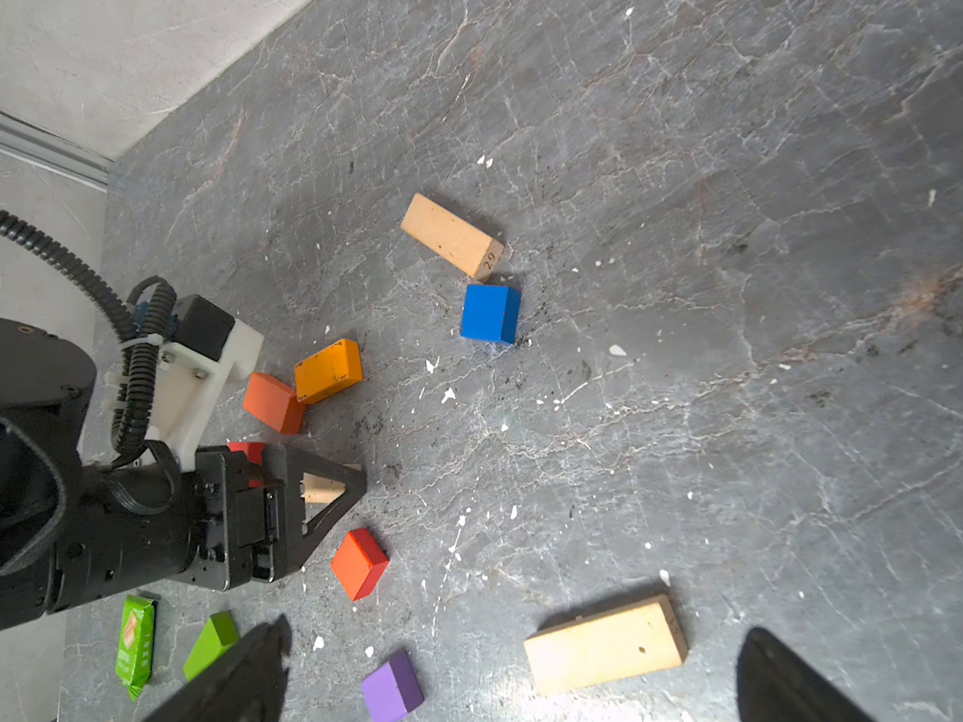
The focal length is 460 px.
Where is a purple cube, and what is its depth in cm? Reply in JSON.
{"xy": [391, 689], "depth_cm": 27.3}
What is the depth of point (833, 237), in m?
0.195
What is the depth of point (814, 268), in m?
0.198
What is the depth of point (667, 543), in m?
0.217
